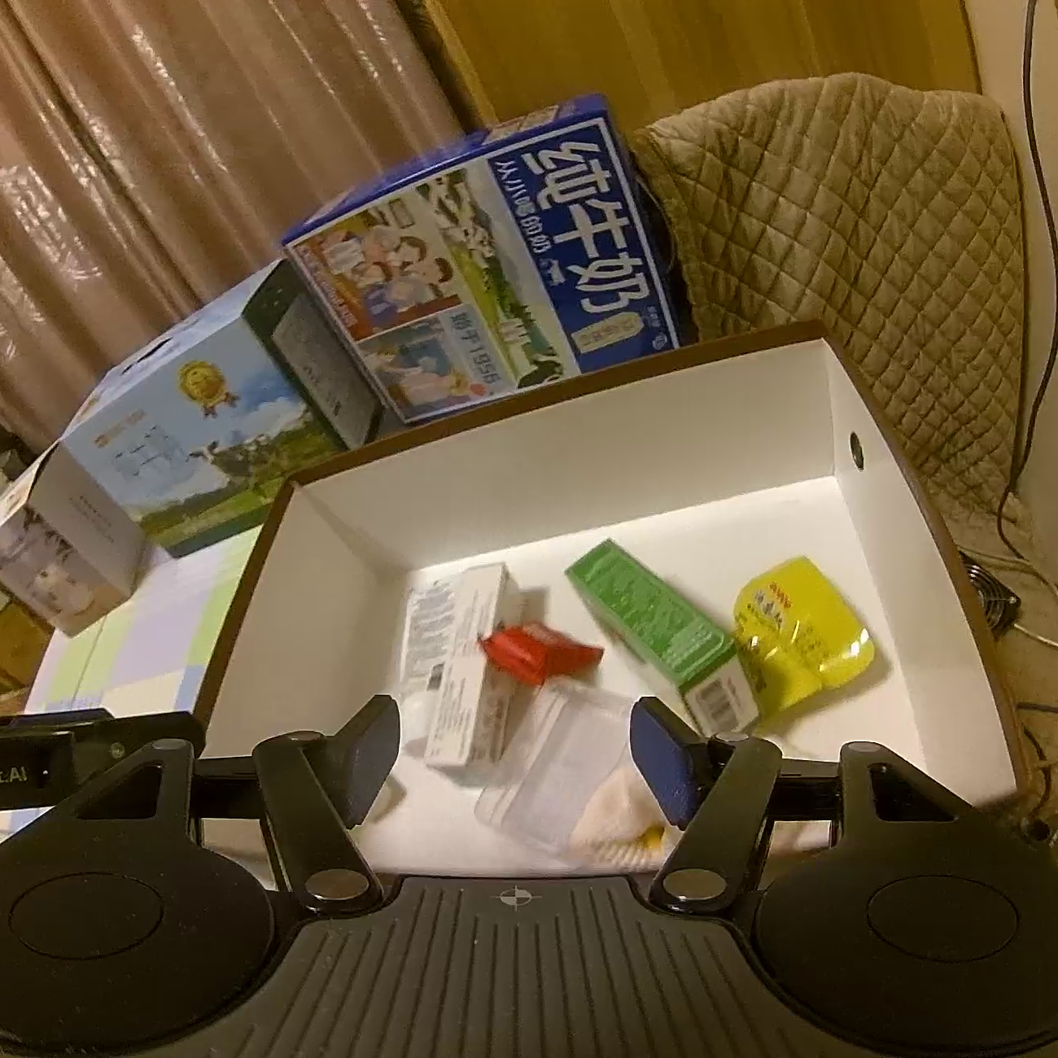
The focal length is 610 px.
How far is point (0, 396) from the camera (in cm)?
139.7
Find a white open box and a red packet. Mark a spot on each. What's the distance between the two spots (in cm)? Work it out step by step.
White open box: at (596, 456), depth: about 35.4 cm
Red packet: at (538, 653), depth: about 31.4 cm
Gap across the image: about 11.5 cm
Depth gap = 35.4 - 31.4 = 4.0 cm
Straight-line distance = sqrt(gap across the image^2 + depth gap^2) = sqrt(11.5^2 + 4.0^2) = 12.2 cm
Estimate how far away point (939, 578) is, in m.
0.186
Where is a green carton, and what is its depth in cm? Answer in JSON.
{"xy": [660, 627], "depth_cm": 25.3}
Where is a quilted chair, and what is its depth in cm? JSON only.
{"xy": [859, 260], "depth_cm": 44.8}
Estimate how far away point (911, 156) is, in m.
0.370
